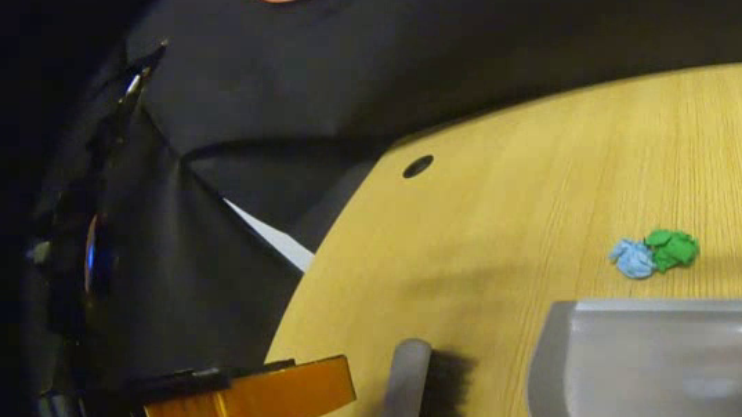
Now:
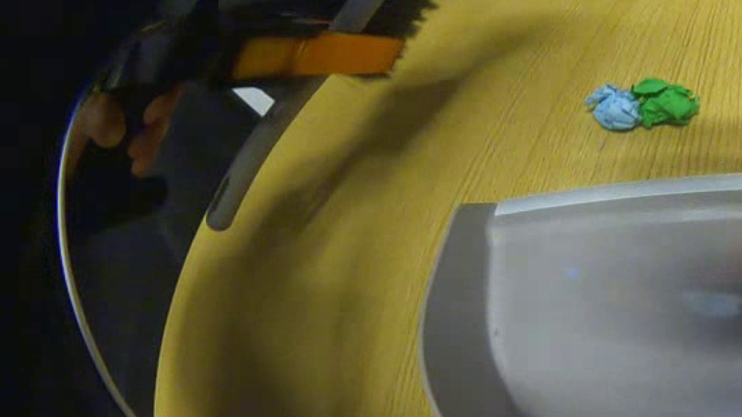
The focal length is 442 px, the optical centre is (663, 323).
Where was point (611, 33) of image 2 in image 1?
[612, 184]
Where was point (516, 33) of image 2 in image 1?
[529, 192]
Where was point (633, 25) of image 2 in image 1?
[629, 173]
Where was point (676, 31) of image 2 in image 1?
[665, 175]
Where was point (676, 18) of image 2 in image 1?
[662, 162]
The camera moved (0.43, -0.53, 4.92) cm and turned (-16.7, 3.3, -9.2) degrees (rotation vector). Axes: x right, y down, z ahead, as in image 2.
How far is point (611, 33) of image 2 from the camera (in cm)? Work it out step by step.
Same point in image 1: (612, 184)
Lens distortion: too large to triangulate
Estimated depth: about 22.9 cm
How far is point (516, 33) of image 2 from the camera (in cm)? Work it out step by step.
Same point in image 1: (529, 192)
Lens distortion: too large to triangulate
Estimated depth: about 24.4 cm
